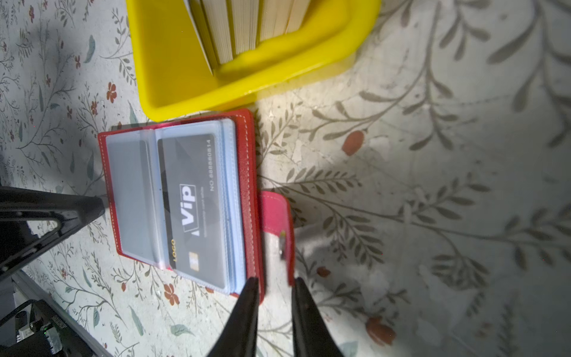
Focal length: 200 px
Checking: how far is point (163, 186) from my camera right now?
13.5 cm

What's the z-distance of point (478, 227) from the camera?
7.1 cm

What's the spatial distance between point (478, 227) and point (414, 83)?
5.4 cm

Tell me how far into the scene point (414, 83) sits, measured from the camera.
7.5 cm

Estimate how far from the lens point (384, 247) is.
8.6 cm

